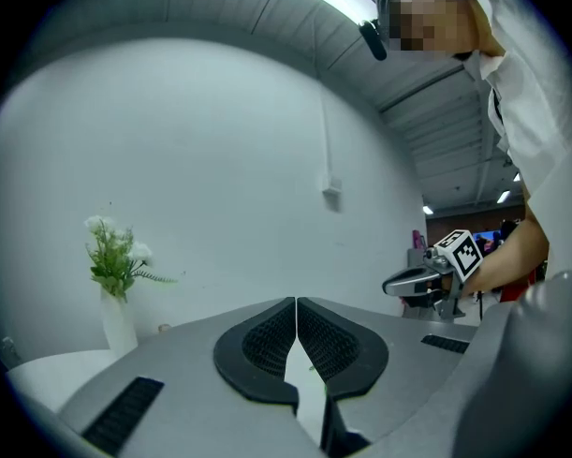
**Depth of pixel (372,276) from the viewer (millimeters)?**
around 710 mm

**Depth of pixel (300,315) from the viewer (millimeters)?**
around 98 mm

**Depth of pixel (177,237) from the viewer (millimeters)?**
around 341 mm

